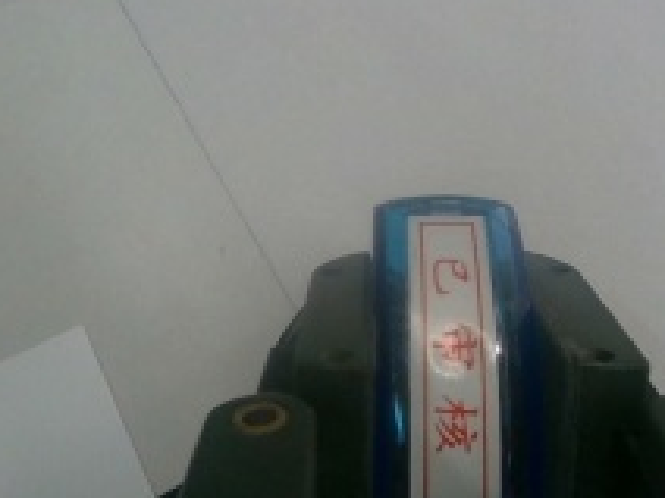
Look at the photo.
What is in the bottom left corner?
A piece of white paper
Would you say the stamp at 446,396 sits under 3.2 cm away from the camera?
no
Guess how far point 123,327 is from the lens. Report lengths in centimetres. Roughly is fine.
15
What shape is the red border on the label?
A long, narrow rectangle
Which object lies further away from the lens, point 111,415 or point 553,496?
point 111,415
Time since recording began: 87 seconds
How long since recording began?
It has been 87 seconds since recording began.
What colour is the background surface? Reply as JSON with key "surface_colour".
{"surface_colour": "greyish white"}
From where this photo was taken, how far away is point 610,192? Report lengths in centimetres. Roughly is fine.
16
